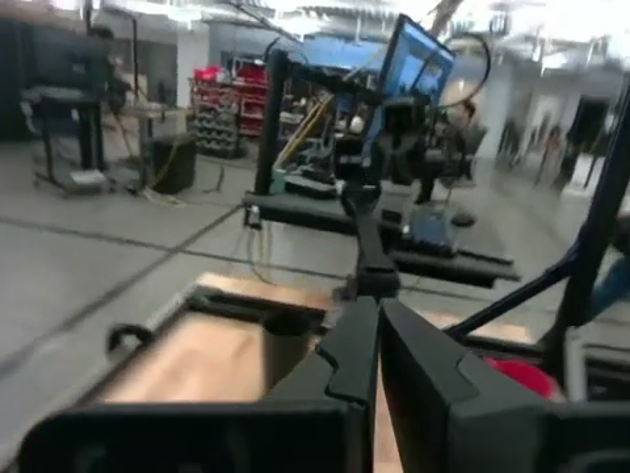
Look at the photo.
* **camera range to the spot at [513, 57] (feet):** 15.5
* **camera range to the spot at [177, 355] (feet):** 2.5
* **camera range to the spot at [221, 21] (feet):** 17.3
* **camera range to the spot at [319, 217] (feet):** 4.0
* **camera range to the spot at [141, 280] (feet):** 9.7
